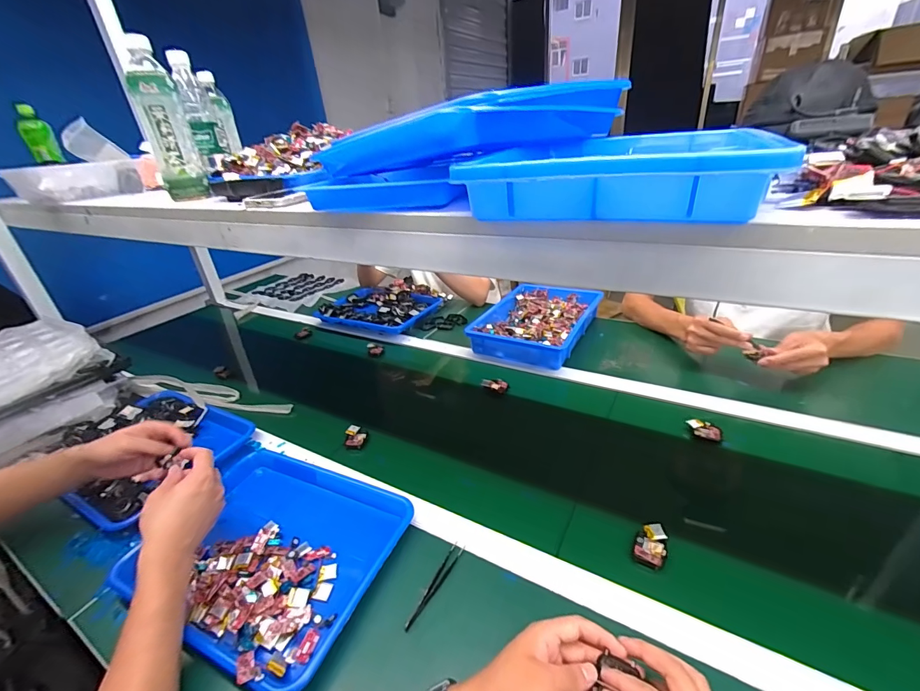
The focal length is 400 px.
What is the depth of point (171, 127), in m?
0.59
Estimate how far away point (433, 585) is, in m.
0.49
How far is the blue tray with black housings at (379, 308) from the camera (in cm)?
122.9
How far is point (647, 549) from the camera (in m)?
0.50
